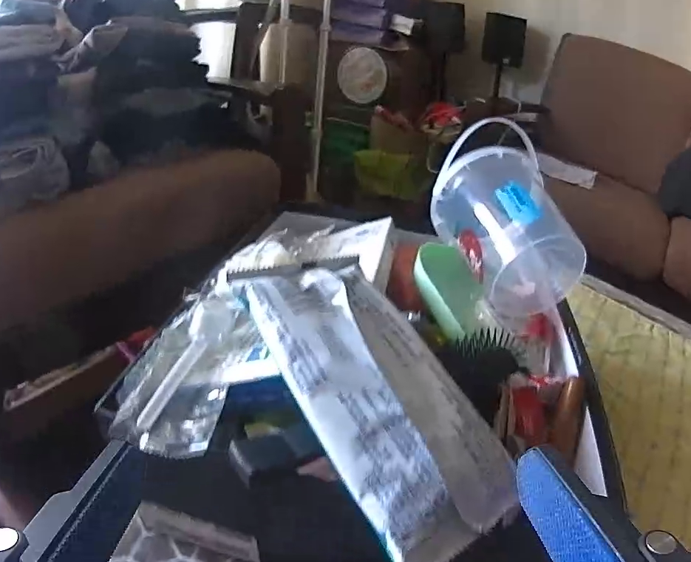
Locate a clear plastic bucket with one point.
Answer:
(505, 234)

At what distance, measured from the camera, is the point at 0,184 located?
564 mm

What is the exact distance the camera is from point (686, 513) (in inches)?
11.33

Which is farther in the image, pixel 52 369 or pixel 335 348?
pixel 52 369

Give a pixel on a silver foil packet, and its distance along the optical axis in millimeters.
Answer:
(380, 412), 183 millimeters

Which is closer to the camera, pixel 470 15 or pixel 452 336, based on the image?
pixel 452 336

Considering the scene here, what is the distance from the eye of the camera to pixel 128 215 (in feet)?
2.317

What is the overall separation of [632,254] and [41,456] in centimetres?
144.6

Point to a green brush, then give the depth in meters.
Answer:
[446,286], 0.343 meters

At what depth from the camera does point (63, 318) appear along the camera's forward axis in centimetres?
65.5

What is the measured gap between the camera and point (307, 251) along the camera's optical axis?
398 mm

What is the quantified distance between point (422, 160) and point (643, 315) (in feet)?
3.163

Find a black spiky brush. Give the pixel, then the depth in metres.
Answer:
[480, 371], 0.257 metres

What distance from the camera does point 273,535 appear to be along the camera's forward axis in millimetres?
222

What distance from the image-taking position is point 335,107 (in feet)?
6.051

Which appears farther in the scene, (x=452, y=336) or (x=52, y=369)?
(x=52, y=369)

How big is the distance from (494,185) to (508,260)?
0.216 ft

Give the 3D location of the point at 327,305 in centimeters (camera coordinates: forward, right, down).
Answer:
(21.6, -0.9, 1.2)

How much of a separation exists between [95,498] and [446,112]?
64.93 inches

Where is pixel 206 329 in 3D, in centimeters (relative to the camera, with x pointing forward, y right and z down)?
(27.0, -8.5, 2.9)

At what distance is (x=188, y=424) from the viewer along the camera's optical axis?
199 mm
